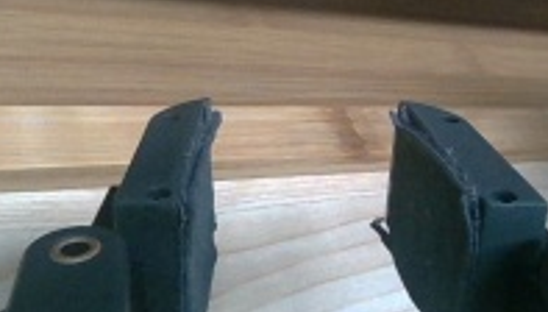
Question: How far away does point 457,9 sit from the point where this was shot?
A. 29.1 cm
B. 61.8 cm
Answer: A. 29.1 cm

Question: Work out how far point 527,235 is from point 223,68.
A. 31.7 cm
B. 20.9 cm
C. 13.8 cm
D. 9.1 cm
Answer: C. 13.8 cm

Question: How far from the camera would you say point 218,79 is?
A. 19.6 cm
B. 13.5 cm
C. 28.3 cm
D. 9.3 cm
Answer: A. 19.6 cm

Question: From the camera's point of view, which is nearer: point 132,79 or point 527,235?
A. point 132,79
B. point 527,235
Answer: B. point 527,235

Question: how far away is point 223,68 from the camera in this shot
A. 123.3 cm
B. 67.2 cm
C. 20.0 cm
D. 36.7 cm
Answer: C. 20.0 cm

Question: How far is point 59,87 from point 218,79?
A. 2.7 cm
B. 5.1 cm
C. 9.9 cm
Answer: B. 5.1 cm

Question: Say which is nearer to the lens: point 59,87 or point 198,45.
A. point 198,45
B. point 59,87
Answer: B. point 59,87

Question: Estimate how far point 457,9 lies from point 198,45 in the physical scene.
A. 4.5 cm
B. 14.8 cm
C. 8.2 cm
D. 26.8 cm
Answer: B. 14.8 cm

